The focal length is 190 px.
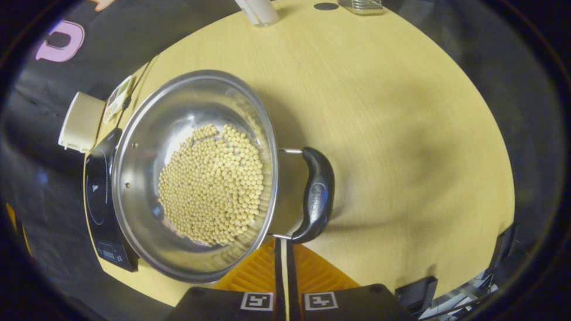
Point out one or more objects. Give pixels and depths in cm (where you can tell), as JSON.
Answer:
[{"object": "yellow wooden table", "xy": [404, 123], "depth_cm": 18.8}, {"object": "induction cooktop", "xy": [96, 193]}, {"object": "pot", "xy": [140, 146], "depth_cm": 23.8}]

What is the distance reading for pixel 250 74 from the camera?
0.880ft

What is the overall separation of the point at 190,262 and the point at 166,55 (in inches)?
23.54

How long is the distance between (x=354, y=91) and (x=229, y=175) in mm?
202

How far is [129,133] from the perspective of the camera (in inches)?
8.43

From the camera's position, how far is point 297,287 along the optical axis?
0.249 feet

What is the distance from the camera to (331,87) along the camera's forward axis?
22.4 centimetres

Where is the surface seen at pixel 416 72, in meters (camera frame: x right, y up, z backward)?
(0.189, 0.144, -0.194)

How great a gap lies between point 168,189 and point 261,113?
0.217 metres

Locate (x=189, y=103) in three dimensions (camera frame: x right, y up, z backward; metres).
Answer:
(-0.138, 0.093, -0.237)

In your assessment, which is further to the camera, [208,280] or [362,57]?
[362,57]

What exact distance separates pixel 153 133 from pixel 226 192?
167 millimetres

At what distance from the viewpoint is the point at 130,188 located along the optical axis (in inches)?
8.88

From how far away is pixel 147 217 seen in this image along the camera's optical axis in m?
0.229

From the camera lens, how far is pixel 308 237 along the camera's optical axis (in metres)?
0.127

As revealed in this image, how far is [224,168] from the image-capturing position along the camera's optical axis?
0.238 metres

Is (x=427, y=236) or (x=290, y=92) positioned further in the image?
(x=290, y=92)

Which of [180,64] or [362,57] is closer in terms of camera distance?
[362,57]
